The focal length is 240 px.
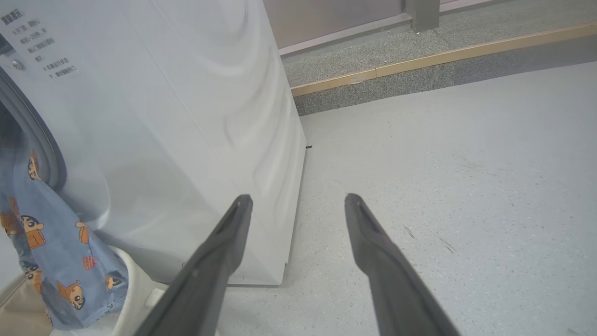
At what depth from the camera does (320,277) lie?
17.32 inches

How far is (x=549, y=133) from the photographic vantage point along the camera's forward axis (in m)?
0.525

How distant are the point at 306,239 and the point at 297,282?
3.49 inches

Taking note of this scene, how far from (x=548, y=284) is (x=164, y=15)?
1.991ft

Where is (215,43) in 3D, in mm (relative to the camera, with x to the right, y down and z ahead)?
(-109, -163, 306)

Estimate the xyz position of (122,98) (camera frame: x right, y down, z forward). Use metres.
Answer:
(-0.139, -0.055, 0.184)

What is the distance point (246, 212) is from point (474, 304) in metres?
0.420

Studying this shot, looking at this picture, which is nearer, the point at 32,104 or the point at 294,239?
the point at 32,104

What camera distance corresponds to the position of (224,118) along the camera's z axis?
31.0 centimetres

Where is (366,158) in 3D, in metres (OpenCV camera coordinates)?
(0.180, -0.027, 0.635)

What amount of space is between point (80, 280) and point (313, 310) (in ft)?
1.177

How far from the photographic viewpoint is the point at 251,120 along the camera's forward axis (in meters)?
0.380

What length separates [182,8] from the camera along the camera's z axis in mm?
252

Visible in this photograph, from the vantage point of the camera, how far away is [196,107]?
259mm

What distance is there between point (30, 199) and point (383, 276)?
457 millimetres

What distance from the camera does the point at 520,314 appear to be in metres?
0.321

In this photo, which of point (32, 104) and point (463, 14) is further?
point (463, 14)

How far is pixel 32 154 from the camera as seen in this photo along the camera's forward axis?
274 mm

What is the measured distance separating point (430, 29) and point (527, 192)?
0.683m

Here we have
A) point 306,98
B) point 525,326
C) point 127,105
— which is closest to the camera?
point 127,105

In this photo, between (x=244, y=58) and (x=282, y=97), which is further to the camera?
(x=282, y=97)

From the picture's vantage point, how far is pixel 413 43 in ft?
2.644

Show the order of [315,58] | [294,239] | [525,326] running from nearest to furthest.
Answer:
[525,326], [294,239], [315,58]
